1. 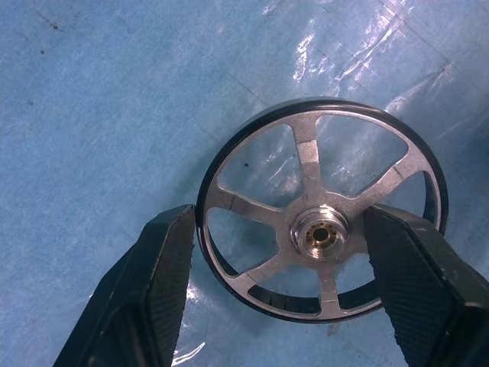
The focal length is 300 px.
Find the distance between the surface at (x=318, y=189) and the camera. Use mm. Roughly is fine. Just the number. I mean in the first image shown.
95
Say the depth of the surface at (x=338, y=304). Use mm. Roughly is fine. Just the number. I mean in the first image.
105
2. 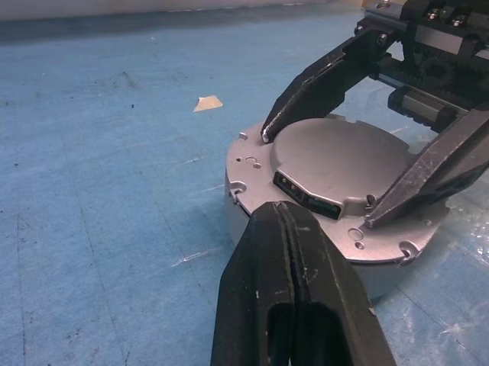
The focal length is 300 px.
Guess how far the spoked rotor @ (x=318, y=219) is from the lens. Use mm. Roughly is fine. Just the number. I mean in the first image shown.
93
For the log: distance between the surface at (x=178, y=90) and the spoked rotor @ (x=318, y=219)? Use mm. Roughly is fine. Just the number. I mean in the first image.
78
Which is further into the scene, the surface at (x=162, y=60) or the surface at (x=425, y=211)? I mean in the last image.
surface at (x=162, y=60)
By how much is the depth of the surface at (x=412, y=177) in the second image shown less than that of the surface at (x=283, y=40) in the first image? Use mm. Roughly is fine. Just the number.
20
